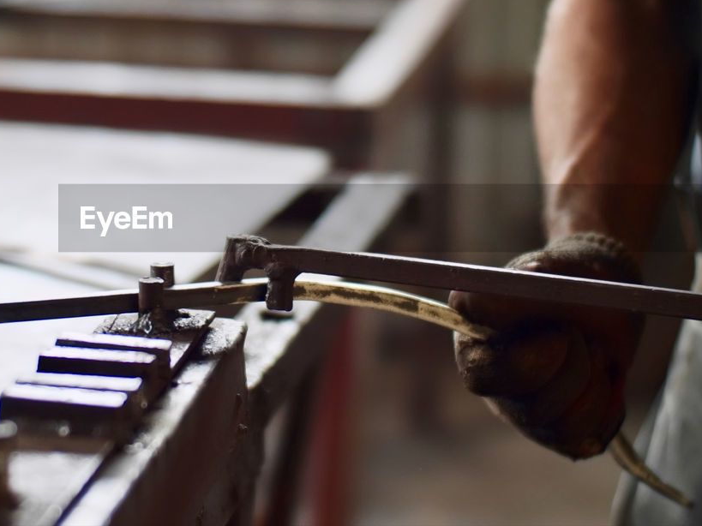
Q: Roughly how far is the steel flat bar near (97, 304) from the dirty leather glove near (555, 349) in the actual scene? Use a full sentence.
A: The real-world distance between the steel flat bar near (97, 304) and the dirty leather glove near (555, 349) is approximately 11.0 in.
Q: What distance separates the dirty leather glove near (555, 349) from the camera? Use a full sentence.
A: The dirty leather glove near (555, 349) sits 37.8 in from the camera.
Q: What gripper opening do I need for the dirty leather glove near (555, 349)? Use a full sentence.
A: The true width of the dirty leather glove near (555, 349) is 4.3 in.
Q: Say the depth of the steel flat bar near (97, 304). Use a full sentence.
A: Looking through the camera, the steel flat bar near (97, 304) is about 35.2 in away.
